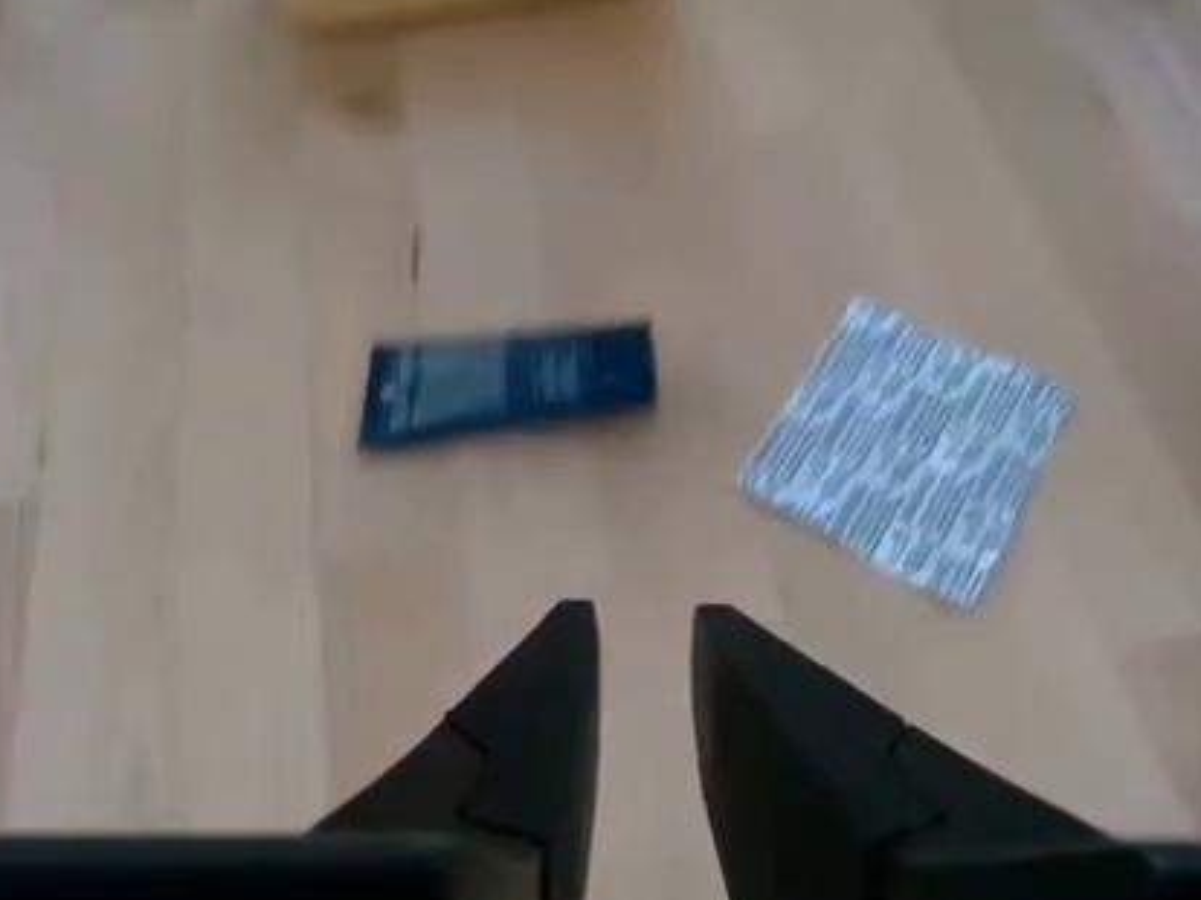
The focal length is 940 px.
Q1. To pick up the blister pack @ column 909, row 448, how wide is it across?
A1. 8.2 cm

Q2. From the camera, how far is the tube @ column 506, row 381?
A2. 31.2 cm

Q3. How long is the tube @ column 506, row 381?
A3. 10.0 cm

